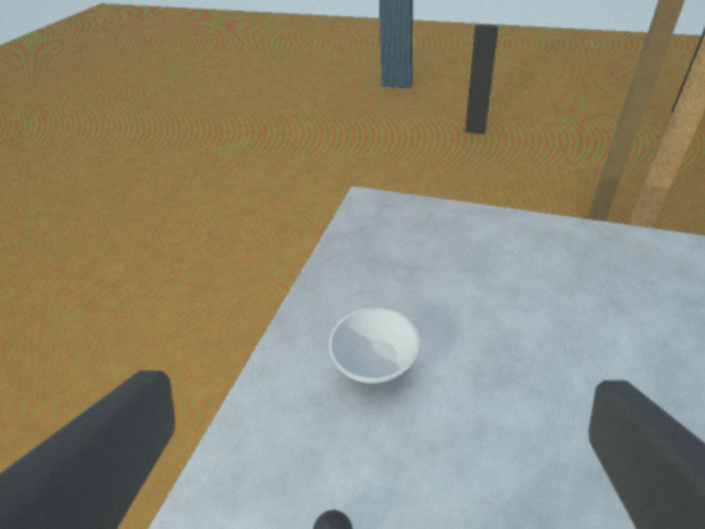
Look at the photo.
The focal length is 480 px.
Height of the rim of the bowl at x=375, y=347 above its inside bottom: 1.3 inches
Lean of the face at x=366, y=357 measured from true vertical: 90°
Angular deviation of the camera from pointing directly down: 47°
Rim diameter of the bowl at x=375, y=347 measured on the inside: 4.2 inches
